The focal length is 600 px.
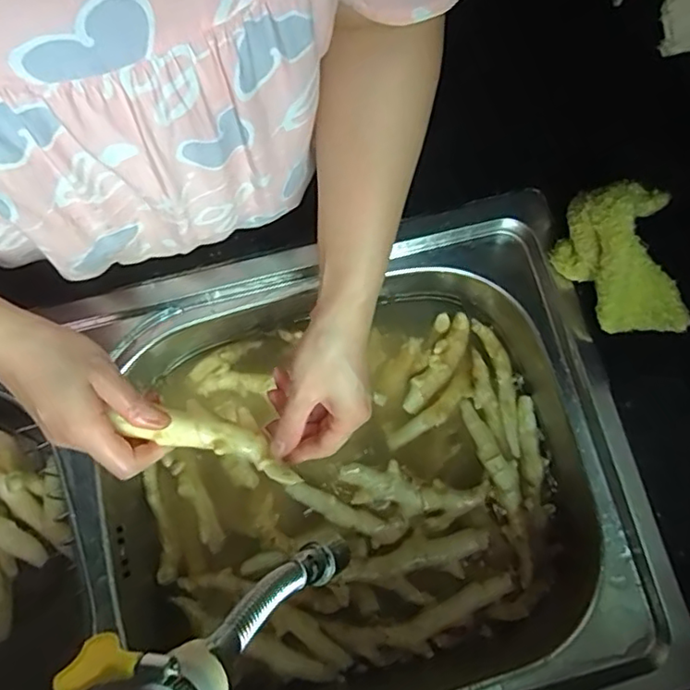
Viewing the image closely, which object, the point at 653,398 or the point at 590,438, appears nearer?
the point at 590,438

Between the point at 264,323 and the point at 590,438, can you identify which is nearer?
the point at 590,438

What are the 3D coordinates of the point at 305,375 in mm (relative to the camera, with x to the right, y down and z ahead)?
(-25, 20, 415)

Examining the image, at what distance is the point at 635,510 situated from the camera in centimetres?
47.2

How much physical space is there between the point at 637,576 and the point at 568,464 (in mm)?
114

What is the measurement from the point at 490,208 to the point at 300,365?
22.8 cm

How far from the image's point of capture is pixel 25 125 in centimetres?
28.5

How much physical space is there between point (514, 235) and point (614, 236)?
9.9 cm

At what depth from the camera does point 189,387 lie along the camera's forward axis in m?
0.626

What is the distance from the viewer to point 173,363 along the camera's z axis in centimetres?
59.3

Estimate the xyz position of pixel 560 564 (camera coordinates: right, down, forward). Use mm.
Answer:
(202, 201, 555)

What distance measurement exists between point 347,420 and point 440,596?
235 mm

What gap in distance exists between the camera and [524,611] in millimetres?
548

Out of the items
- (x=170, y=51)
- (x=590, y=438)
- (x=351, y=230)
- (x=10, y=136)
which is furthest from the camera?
(x=590, y=438)

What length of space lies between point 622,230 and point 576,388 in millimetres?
137

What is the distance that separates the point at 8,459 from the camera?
1.833ft

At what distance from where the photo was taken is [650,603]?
467mm

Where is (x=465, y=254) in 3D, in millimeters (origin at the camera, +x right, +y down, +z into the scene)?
(111, -82, 531)

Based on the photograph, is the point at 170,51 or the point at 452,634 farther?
the point at 452,634

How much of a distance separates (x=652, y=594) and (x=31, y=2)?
21.20 inches

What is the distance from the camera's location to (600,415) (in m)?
0.488

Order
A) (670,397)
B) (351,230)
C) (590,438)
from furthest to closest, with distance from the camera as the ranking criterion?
(670,397) → (590,438) → (351,230)

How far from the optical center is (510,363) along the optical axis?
592 millimetres
